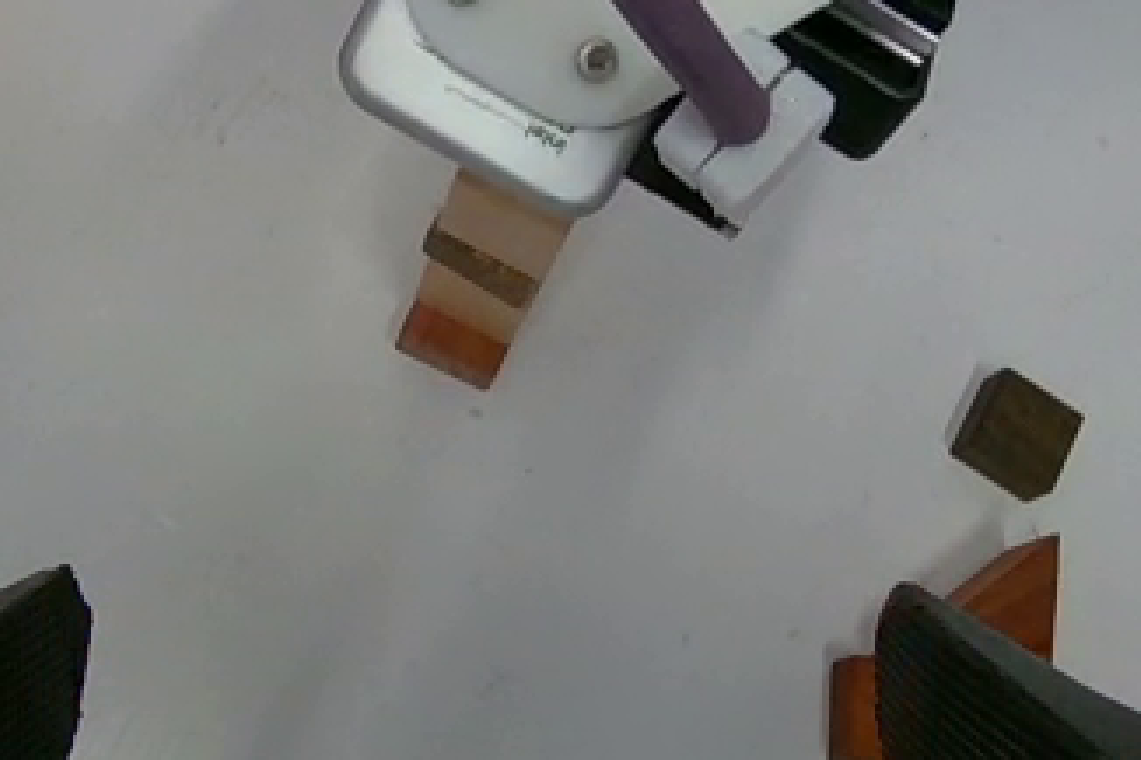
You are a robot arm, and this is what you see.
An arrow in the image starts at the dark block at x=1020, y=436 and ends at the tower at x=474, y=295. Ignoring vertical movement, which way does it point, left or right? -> left
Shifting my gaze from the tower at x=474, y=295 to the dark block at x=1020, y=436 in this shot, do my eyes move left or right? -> right
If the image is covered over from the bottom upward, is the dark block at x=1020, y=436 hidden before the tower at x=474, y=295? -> yes
